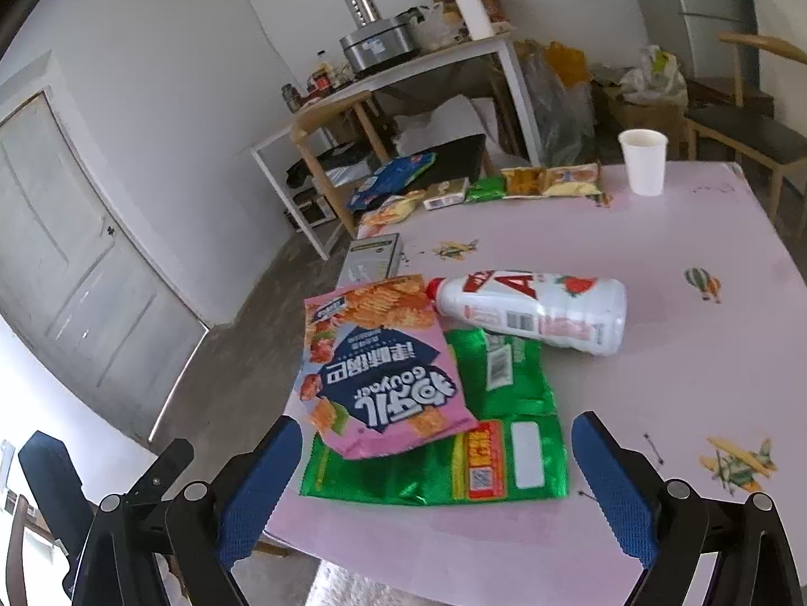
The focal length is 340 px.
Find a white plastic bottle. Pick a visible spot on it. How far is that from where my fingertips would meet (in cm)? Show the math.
Where the fingertips would meet: pixel (437, 422), depth ≈ 12.9 cm
White plastic bottle: pixel (541, 308), depth ≈ 26.0 cm
Ahead = object depth - fingertip depth = 26.0 - 12.9 = 13.1 cm
Right of the fingertips ≈ 8.2 cm
Down from the fingertips ≈ -5.2 cm
Straight-line distance = √(ahead² + right² + down²) = √(13.1² + 8.2² + (-5.2)²) = 16.3 cm
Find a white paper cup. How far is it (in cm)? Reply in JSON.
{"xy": [643, 163], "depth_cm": 35.3}
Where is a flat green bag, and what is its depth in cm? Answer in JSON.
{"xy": [485, 461], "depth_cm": 23.0}
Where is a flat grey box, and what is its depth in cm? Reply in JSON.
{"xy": [373, 258], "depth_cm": 46.0}
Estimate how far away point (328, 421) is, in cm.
25.2
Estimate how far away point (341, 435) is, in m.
0.241
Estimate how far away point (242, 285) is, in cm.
182.6
